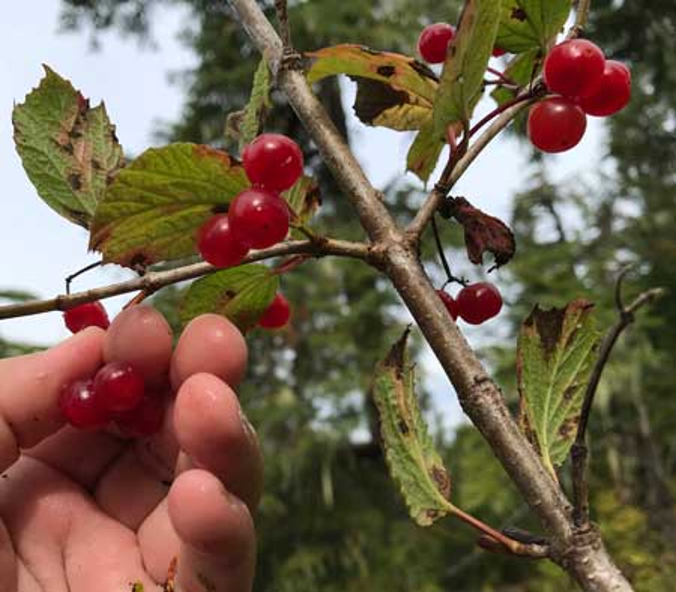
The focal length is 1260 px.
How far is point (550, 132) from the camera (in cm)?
22.8
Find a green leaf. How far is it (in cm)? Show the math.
Position in the image: (409, 439)
Endpoints: (389, 350), (431, 522)
Span in pixels = √((431 − 389)² + (522 − 350)²) = 177 px
Actual span ≈ 3.2 cm
Distance from the camera = focal length × actual span ÷ span in pixels = 1260 × 3.2 ÷ 177 = 22.8 cm
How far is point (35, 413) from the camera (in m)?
0.274
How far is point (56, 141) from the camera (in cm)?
24.7
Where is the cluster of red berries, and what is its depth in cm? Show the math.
Position in the image: (254, 203)
Endpoints: (218, 266), (292, 140)
Span in pixels = √((292 − 218)² + (266 − 140)²) = 146 px
Actual span ≈ 2.5 cm
Distance from the camera = focal length × actual span ÷ span in pixels = 1260 × 2.5 ÷ 146 = 21.6 cm
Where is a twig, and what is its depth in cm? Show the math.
Position in the image: (592, 389)
Endpoints: (577, 525), (628, 266)
Span in pixels = √((628 − 577)² + (525 − 266)²) = 264 px
Actual span ≈ 4.1 cm
Distance from the camera = focal length × actual span ÷ span in pixels = 1260 × 4.1 ÷ 264 = 19.6 cm
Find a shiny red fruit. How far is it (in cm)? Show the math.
Position in the image: (574, 68)
Endpoints: (546, 83), (601, 51)
Span in pixels = √((601 − 546)² + (83 − 51)²) = 64 px
Actual span ≈ 1.1 cm
Distance from the camera = focal length × actual span ÷ span in pixels = 1260 × 1.1 ÷ 64 = 21.7 cm
